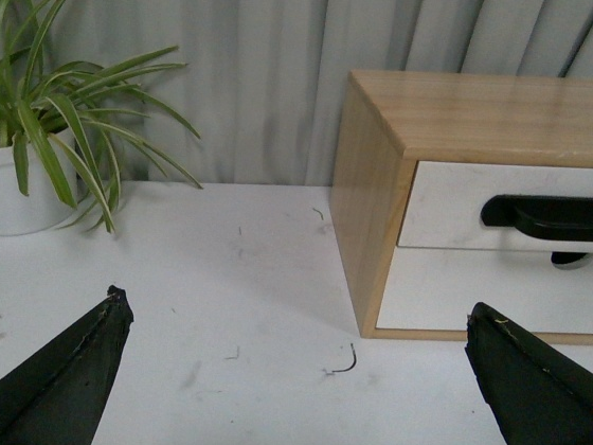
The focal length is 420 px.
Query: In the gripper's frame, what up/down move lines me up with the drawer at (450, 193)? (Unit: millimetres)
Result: 87 down
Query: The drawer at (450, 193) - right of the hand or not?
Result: Yep.
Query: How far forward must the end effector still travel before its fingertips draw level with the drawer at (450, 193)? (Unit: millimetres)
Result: 219
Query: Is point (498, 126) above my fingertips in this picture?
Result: Yep.
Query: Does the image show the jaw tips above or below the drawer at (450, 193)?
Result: Below.
